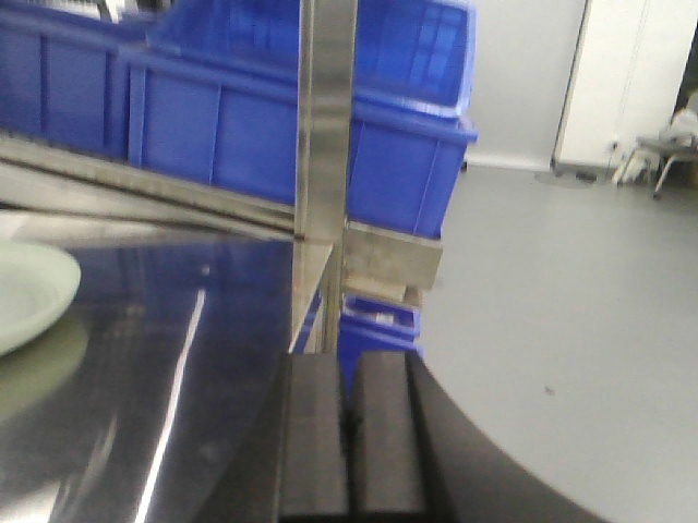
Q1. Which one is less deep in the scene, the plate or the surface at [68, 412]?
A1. the surface at [68, 412]

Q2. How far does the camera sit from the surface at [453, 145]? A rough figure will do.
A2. 67cm

